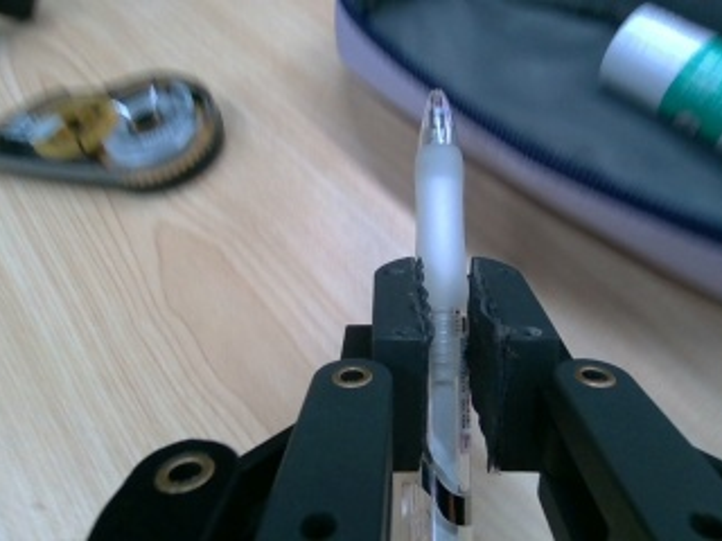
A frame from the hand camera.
Camera distance of the surface at (x=711, y=23)?

About 6.6 inches

Which one is less deep in the scene, the spot at (x=605, y=147) or the blurred dispenser at (x=107, y=127)?

The spot at (x=605, y=147)

How far off is the surface at (x=229, y=80) from whoever took this picture?

About 8.2 inches

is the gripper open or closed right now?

it's mostly closed, with its jaws on either side of a pen.

Say how far the blurred dispenser at (x=107, y=127) is from the surface at (x=208, y=163).

About 1.4 inches

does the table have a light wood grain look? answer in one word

yes

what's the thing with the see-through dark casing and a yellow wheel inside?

it looks like a correction tape or glue tape dispenser.

